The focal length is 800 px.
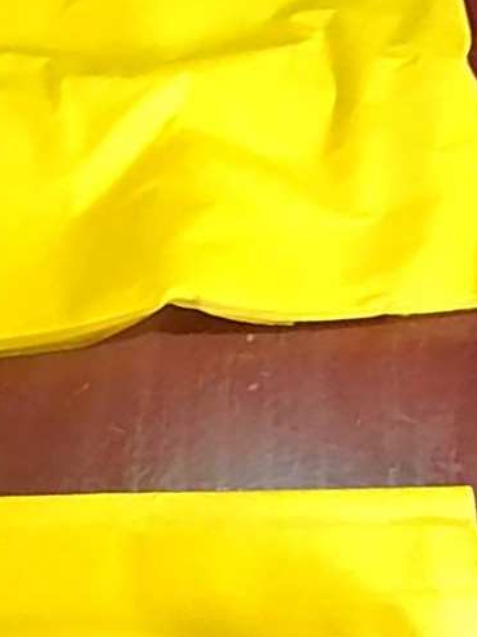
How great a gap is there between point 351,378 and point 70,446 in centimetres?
16.0

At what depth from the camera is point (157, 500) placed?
15.34 inches

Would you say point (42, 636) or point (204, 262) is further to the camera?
point (204, 262)

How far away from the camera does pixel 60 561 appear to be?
37.2cm

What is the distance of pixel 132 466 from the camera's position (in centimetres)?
41.3

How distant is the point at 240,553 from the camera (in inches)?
14.98

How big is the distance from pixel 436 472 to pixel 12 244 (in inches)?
10.13

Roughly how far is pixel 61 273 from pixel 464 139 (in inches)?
9.16

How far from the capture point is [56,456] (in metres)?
0.413

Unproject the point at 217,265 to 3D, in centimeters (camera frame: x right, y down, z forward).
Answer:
(-1.2, -2.7, 43.2)

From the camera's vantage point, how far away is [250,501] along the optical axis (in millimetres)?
390

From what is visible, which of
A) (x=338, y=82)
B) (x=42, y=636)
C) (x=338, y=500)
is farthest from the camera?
(x=338, y=82)

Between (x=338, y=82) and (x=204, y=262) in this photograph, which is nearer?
(x=204, y=262)

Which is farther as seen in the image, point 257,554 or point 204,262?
point 204,262

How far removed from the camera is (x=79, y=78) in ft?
1.534

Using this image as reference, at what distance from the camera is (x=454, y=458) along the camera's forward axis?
43.8 cm

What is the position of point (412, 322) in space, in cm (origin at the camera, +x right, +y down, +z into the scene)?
(9.7, 0.4, 47.0)

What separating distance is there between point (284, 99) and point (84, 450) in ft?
0.743

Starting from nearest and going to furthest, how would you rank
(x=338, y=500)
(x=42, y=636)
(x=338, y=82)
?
(x=42, y=636) < (x=338, y=500) < (x=338, y=82)

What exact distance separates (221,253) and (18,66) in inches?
6.40

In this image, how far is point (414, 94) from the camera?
18.96 inches

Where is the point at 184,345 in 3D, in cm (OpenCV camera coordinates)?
(-3.0, 1.6, 44.3)

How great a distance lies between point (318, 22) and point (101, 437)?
0.273 meters
